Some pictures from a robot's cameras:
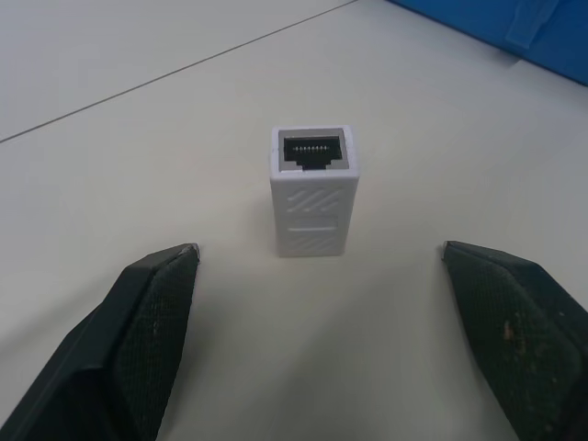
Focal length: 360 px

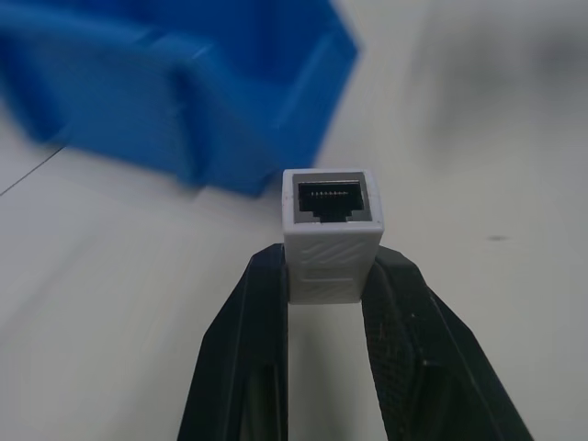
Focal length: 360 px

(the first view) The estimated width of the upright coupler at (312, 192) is 2.1 centimeters.
